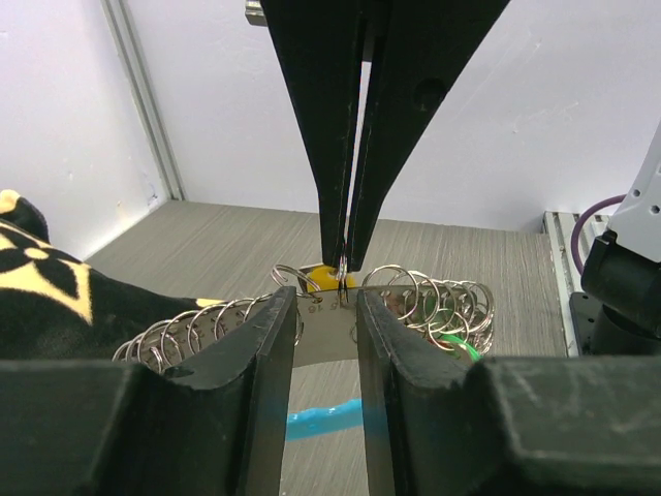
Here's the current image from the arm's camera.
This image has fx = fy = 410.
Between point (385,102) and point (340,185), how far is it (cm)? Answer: 3.1 centimetres.
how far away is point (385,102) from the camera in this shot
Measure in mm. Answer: 102 millimetres.
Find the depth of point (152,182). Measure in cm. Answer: 82.8 centimetres.
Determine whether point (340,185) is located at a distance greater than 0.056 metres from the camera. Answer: Yes.
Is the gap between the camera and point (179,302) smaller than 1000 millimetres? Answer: Yes.
